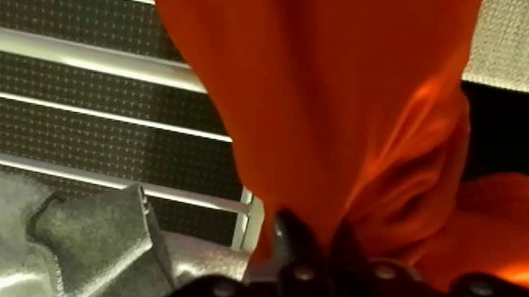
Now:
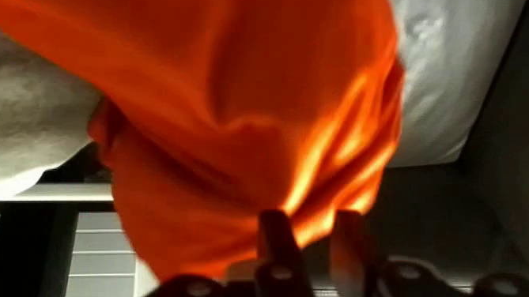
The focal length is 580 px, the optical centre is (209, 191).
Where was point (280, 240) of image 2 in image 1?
on the gripper
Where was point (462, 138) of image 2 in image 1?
out of view
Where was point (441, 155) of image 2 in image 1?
out of view
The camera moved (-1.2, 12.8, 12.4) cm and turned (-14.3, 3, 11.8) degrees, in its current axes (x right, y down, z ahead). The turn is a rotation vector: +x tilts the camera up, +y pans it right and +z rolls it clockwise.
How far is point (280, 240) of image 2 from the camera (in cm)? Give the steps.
Same point in image 1: it moves with the camera, so can't triangulate
Depth ≈ 15.0 cm
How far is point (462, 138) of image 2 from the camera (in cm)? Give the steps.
Same point in image 1: out of view, so can't triangulate
Depth ≈ 115.2 cm
